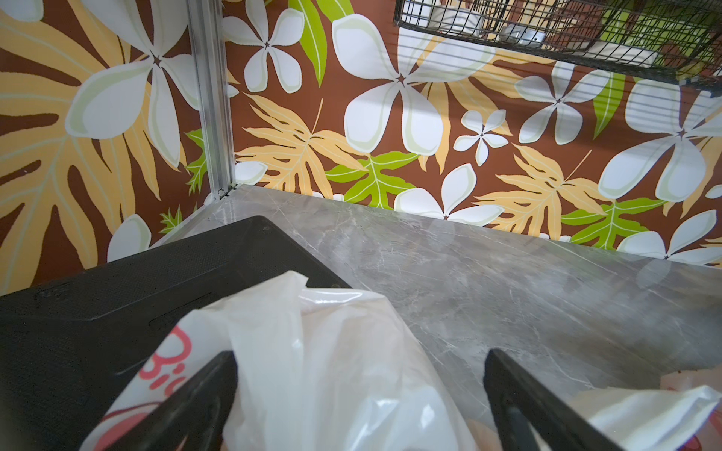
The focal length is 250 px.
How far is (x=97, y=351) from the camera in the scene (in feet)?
0.50

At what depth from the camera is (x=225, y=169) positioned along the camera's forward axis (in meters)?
0.50

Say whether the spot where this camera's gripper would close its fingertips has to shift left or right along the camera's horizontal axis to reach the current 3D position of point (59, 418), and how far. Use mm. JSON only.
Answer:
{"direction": "left", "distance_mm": 147}

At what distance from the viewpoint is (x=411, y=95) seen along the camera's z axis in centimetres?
44.3

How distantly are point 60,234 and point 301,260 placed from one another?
247mm

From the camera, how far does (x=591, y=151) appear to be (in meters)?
0.47

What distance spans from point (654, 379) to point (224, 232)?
1.606 ft

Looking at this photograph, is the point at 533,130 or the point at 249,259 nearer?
the point at 249,259

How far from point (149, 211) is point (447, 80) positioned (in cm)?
50.3

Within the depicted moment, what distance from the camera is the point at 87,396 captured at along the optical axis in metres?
0.13

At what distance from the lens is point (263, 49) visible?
0.42m

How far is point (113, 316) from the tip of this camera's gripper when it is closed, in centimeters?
18.3

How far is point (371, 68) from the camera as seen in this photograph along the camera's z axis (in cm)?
42.7

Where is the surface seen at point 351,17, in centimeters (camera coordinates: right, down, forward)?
(-1.2, -30.2, 39.5)

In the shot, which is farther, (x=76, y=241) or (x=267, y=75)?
(x=267, y=75)

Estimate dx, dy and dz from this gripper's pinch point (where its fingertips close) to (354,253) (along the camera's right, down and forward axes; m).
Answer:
(-0.007, -0.008, 0.278)

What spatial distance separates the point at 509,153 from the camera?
1.571 ft

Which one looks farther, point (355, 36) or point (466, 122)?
point (466, 122)

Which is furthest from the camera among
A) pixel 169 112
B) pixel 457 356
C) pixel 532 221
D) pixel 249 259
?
pixel 532 221

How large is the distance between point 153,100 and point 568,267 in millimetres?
686

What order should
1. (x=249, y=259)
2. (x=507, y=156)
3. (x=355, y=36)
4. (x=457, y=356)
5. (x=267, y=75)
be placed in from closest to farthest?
(x=249, y=259), (x=457, y=356), (x=355, y=36), (x=267, y=75), (x=507, y=156)

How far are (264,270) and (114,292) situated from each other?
10.4cm

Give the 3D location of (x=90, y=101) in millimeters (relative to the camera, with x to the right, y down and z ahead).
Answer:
(-281, -119, 264)

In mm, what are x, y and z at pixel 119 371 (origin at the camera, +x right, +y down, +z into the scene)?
(-138, 80, 145)

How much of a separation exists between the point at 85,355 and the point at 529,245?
586mm

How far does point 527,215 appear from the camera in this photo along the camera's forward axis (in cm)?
53.6

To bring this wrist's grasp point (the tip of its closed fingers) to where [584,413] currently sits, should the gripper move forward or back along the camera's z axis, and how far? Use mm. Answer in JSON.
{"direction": "forward", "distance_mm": 40}
